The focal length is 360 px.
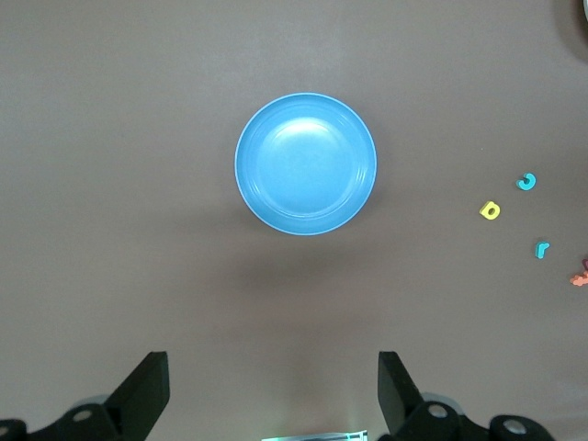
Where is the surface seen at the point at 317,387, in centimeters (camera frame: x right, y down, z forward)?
(3.6, 28.3, 61.6)

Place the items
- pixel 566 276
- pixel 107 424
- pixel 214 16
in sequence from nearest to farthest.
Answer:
pixel 107 424, pixel 214 16, pixel 566 276

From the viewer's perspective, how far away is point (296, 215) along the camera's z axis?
52.8 centimetres

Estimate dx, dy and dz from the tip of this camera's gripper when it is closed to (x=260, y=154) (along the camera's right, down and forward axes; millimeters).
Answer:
(-41, -161, 342)

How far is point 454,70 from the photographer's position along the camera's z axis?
0.489 metres

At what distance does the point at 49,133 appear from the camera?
49.5cm

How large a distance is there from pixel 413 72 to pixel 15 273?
665 millimetres

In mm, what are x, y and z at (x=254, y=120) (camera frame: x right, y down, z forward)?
(-56, -140, 479)

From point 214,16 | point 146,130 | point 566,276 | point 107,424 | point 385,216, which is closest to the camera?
point 107,424

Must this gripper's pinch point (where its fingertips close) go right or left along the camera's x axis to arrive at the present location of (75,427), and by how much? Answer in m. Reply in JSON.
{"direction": "left", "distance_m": 0.051}

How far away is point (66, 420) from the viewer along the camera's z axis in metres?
0.102

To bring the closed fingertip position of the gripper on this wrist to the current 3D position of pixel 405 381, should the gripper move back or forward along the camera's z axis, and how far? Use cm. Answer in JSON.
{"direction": "back", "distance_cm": 4.3}

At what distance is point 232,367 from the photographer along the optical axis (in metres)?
0.601

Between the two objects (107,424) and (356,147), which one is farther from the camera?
(356,147)

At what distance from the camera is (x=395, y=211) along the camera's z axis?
539 millimetres

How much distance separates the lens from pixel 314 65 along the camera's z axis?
48.3cm

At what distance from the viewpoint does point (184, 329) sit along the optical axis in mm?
580

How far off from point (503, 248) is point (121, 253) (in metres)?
0.595

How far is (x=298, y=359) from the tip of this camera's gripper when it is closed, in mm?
467

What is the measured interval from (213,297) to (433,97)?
1.453ft

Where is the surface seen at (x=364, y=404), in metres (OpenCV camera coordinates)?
(0.120, 0.320, 0.628)

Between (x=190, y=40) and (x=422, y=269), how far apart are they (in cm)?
47.3

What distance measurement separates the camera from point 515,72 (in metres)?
0.491

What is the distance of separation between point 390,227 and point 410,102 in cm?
18.3

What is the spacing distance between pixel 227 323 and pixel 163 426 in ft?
0.788

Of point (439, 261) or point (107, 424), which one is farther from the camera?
point (439, 261)
